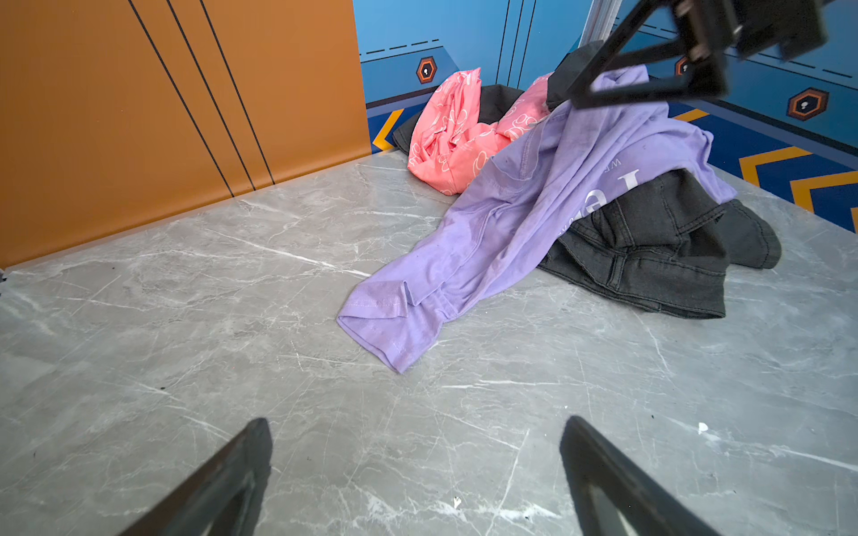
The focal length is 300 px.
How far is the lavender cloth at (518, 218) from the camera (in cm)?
35.9
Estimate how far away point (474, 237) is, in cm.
44.2
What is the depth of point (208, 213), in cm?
48.8
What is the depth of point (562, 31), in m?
0.705
